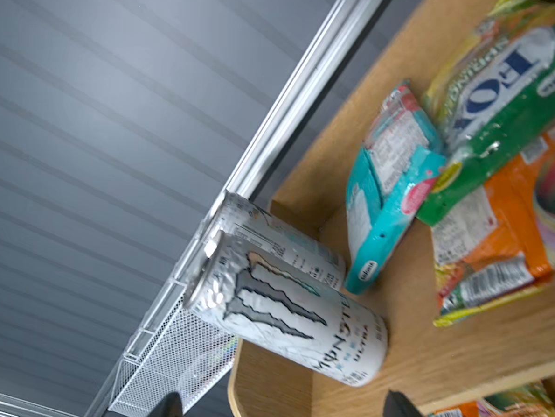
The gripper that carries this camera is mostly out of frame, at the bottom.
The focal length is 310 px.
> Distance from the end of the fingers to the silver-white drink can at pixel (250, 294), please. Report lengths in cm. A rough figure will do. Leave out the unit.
10
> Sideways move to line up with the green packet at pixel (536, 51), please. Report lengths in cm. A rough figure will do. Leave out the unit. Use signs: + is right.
14
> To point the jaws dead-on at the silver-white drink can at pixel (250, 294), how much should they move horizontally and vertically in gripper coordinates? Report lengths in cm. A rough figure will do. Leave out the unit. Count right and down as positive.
-2, 3
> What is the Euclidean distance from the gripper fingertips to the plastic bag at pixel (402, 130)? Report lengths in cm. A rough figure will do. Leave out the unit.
23
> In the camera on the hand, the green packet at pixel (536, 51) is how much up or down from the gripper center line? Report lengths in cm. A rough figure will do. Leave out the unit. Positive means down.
-9
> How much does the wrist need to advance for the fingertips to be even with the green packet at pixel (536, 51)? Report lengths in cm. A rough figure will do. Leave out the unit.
13
